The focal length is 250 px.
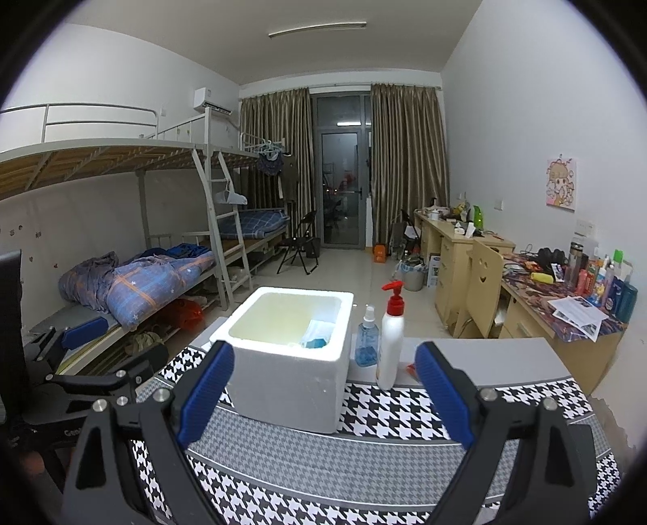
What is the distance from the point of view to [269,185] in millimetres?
3809

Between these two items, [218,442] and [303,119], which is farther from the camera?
[303,119]

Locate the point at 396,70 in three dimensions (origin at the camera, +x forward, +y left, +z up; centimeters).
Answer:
(278.8, -114.7, 324.1)

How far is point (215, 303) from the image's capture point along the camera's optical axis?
7.701 ft

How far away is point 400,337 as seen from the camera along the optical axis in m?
0.367

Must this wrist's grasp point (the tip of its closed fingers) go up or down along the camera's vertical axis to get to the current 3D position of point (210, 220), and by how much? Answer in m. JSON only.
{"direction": "up", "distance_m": 0.461}

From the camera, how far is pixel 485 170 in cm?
194.8

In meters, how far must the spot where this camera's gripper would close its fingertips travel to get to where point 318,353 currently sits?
0.154

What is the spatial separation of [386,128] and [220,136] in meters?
2.554

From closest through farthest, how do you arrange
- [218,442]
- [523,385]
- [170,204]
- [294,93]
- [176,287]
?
1. [218,442]
2. [523,385]
3. [176,287]
4. [170,204]
5. [294,93]

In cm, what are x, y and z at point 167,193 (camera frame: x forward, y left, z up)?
(236.7, 182.3, 95.6)

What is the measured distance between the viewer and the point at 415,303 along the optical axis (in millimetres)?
2272

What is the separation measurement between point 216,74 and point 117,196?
2584 millimetres

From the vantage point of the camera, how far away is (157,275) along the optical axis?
1219 mm

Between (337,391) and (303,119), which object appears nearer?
(337,391)

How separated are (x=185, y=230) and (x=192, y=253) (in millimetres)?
1246

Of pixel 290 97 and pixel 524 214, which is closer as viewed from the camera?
pixel 524 214

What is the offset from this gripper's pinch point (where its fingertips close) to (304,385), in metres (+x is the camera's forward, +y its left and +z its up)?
(0.155, 0.025, -0.100)

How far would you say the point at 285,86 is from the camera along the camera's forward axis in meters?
3.210

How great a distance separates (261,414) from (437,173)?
3836 mm

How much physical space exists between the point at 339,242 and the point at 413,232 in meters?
1.443

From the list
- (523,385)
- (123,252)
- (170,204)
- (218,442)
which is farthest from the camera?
(170,204)

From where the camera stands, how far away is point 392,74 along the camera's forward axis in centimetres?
283.4

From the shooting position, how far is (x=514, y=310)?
2.548 ft

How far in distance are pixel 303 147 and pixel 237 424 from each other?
3.906m

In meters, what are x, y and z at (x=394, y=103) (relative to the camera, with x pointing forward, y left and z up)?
(3.001, -1.067, 2.616)

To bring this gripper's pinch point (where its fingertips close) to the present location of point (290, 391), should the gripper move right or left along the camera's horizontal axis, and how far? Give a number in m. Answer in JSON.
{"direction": "left", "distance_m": 0.045}
